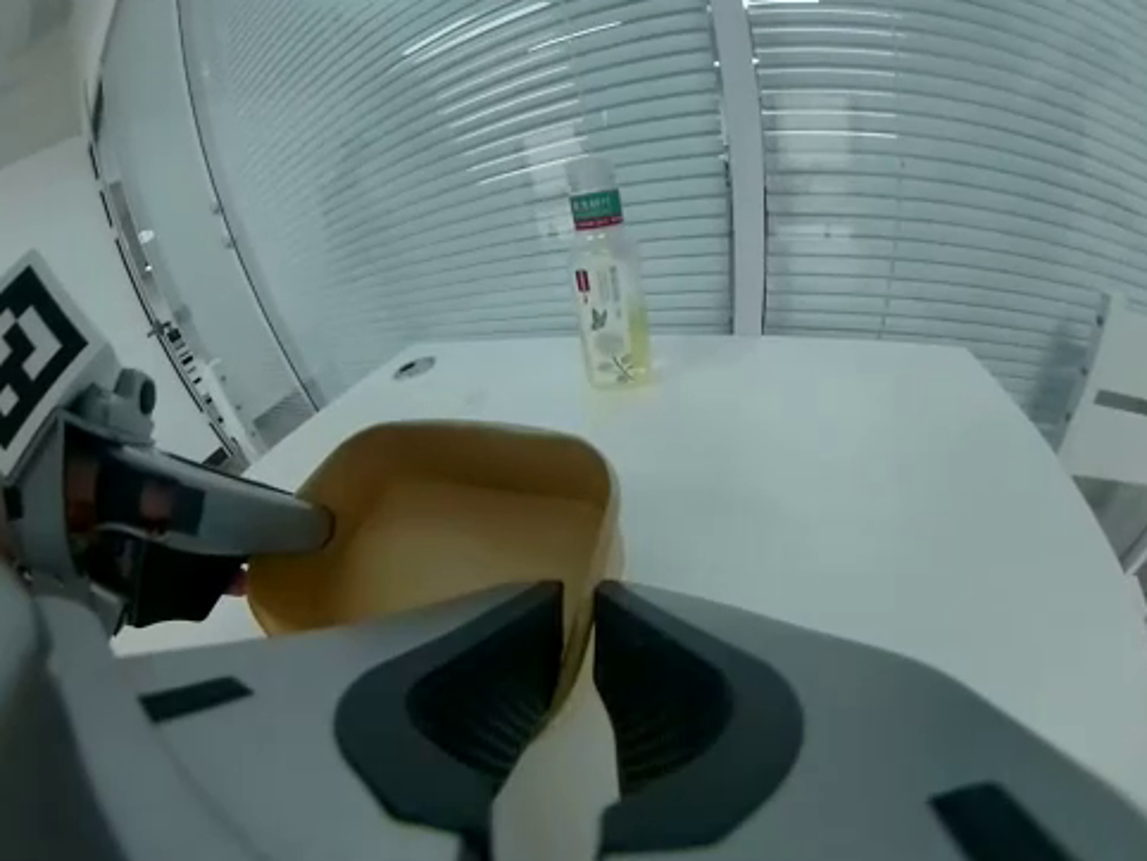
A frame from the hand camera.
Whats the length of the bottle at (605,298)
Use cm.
18.6 cm
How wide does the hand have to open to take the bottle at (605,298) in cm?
5.1 cm
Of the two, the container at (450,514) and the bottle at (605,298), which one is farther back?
the bottle
